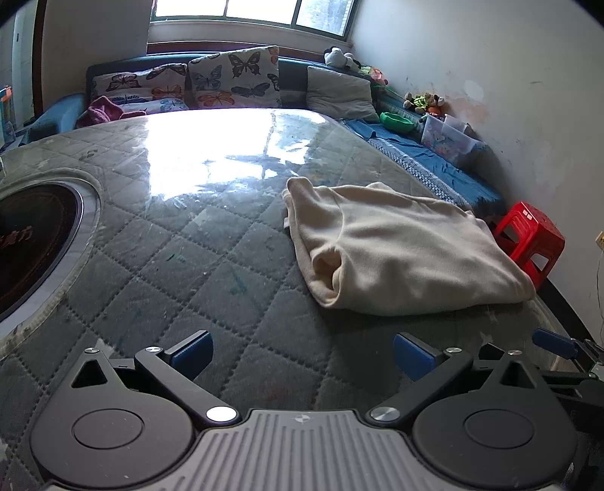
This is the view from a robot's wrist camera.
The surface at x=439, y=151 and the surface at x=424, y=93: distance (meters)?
0.69
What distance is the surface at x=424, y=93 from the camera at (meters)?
1.92
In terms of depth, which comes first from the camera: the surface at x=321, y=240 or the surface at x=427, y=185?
surface at x=321, y=240
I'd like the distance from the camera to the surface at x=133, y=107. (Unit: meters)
1.13
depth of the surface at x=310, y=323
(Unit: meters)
0.19
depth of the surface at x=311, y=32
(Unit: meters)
2.17
